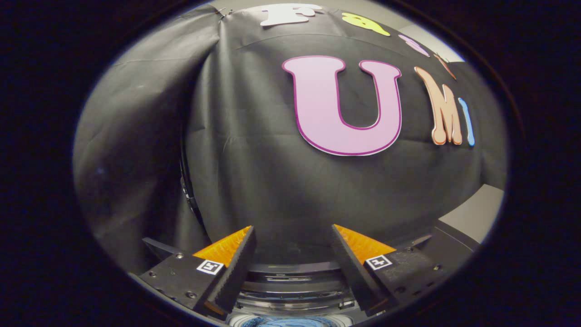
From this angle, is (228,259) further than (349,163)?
No

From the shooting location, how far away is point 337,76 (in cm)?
27.0

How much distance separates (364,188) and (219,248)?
12.75 inches

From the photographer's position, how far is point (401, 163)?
306 mm

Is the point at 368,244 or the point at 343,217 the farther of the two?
the point at 343,217

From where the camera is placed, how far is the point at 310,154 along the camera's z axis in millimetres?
313

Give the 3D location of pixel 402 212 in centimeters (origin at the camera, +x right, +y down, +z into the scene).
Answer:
(31.2, 14.2, 32.4)

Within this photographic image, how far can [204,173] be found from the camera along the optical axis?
11.85 inches

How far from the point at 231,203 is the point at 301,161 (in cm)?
19.6

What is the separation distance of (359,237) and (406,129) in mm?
346

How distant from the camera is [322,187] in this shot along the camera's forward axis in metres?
0.323

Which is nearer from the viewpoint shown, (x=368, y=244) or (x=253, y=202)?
(x=368, y=244)

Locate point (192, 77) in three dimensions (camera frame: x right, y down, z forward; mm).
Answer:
(-257, -266, 236)

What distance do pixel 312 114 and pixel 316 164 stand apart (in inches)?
4.86

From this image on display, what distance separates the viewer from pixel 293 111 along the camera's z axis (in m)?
0.298

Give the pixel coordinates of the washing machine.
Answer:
(295, 290)

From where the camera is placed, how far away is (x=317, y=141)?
0.306 m

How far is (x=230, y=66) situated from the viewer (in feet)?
0.858
